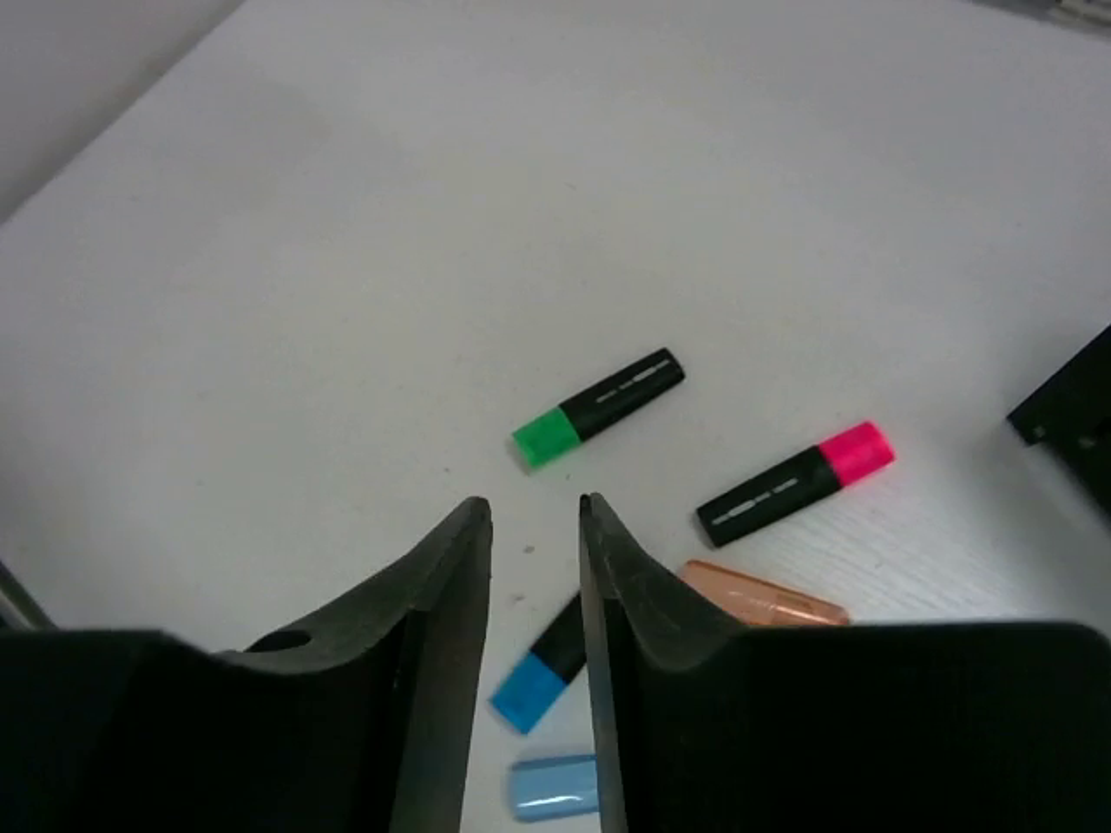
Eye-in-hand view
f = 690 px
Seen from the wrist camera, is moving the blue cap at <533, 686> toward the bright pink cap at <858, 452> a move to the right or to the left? right
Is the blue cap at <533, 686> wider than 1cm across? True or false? true
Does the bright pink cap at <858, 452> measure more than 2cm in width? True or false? true
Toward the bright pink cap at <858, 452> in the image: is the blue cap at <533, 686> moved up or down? up
